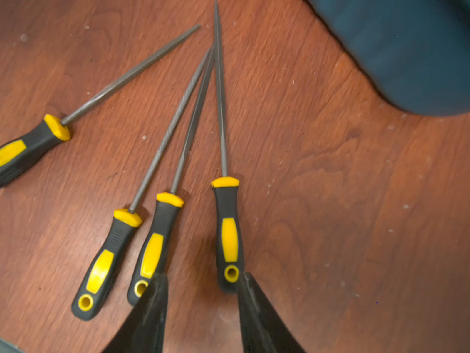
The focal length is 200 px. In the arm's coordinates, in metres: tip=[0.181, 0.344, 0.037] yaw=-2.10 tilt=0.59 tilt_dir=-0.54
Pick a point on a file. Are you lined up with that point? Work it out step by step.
File: pixel (228, 238)
Going straight down, the gripper lands at: (208, 268)
Offset right in the picture ≈ 0.011 m
Offset up in the picture ≈ 0.019 m
Picture right, in the arm's axes = (cos(yaw), sin(yaw)) = (cos(-2.10), sin(-2.10)) = (-0.505, -0.863)
Picture up, in the arm's axes = (-sin(yaw), cos(yaw)) = (0.863, -0.505)
Move = offset right × picture right + offset up × picture up = 0.011 × (-0.505, -0.863) + 0.019 × (0.863, -0.505) = (0.011, -0.019) m
Target = tip + move = (0.181, 0.344) + (0.011, -0.019) = (0.192, 0.325) m
Length of the move = √(0.011² + (-0.019)²) = 0.022 m
Lined up (within 0.02 m)? 0.022 ≥ 0.02, so no
